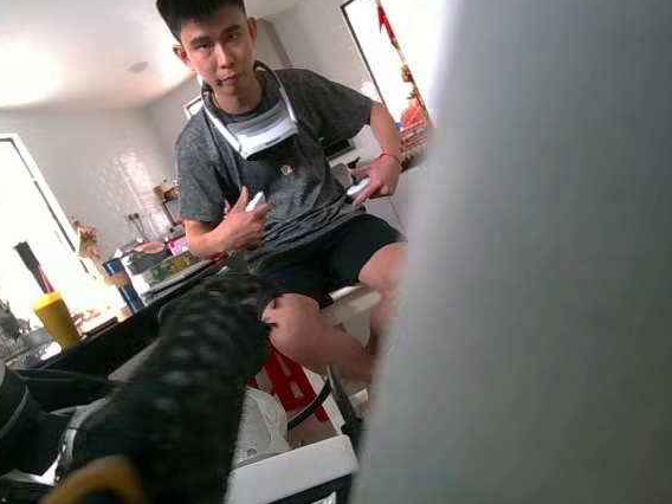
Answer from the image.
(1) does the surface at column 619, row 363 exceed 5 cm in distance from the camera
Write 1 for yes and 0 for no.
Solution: 1
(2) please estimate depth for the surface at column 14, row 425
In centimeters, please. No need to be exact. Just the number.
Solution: 30
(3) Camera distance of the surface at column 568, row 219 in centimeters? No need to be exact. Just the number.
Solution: 8
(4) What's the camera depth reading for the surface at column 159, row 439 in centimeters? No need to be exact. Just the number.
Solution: 6
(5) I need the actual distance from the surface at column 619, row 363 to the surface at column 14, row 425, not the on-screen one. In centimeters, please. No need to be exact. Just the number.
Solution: 35
